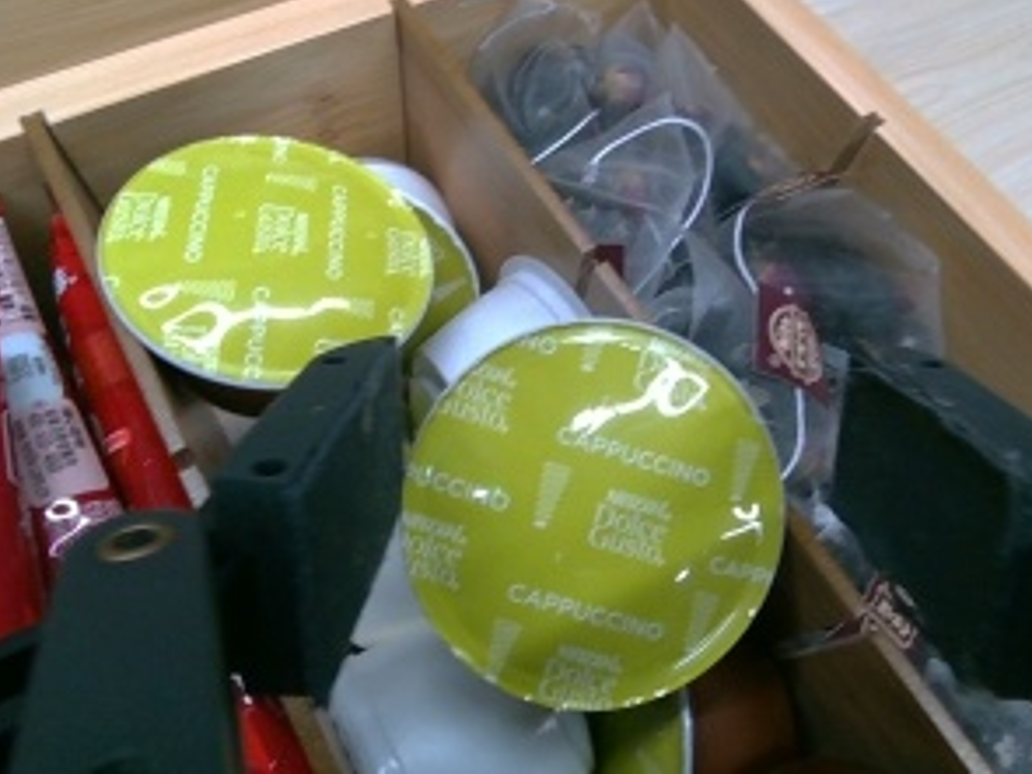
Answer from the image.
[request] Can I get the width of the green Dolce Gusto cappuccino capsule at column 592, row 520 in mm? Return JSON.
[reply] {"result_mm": 47}
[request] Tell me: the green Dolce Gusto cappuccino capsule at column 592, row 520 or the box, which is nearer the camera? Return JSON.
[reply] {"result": "green Dolce Gusto cappuccino capsule"}
